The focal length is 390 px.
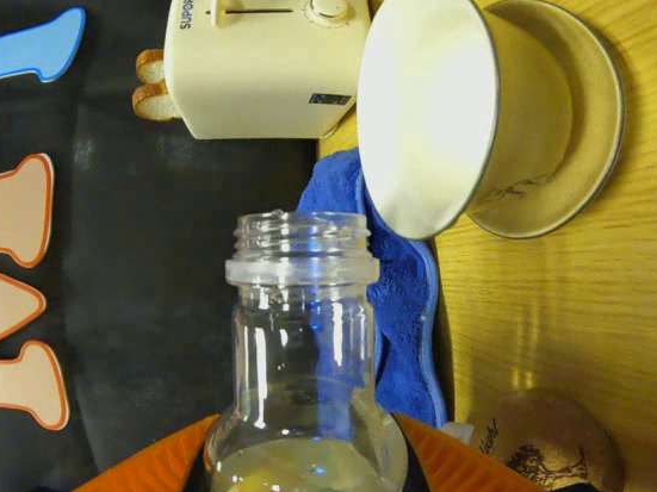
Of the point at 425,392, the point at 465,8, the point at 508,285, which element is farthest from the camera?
the point at 425,392

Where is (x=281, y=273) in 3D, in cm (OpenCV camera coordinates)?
(-1.0, 0.7, 8.1)

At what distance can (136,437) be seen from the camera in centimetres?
36.4

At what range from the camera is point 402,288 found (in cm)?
22.4

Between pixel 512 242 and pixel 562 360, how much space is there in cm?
6.2

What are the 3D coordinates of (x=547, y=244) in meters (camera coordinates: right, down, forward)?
(0.088, -0.002, 0.135)

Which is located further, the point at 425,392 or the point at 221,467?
the point at 425,392

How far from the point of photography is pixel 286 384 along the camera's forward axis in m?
0.083

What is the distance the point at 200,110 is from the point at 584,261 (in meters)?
0.292

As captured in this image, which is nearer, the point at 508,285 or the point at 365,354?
the point at 365,354

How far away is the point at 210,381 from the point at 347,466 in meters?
0.378

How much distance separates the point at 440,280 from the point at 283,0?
0.243 metres

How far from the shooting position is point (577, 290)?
0.389 ft

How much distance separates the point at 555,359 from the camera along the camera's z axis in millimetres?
127

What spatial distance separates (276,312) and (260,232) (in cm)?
2.1

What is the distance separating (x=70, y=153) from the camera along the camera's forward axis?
0.365 metres

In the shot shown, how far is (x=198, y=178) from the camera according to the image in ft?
1.356

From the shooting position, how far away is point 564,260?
0.126 metres

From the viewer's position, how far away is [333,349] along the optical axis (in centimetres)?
8.5

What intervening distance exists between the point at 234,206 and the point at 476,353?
0.329 m

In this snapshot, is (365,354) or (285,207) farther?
(285,207)

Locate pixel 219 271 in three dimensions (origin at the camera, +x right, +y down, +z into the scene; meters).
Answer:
(-0.123, 0.032, 0.418)

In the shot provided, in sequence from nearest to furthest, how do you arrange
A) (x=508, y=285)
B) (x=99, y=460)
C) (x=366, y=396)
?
1. (x=366, y=396)
2. (x=508, y=285)
3. (x=99, y=460)
